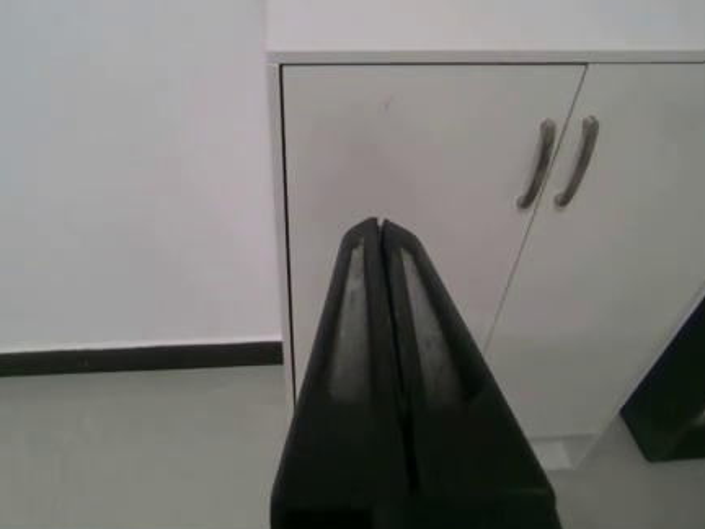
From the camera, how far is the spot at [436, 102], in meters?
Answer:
0.410
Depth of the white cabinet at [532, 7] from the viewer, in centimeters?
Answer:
45.0
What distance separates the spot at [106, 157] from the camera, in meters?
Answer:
0.707
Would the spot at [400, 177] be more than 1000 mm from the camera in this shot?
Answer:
No.
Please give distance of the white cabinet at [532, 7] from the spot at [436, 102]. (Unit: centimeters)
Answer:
13.2
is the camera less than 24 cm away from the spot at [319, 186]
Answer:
No.
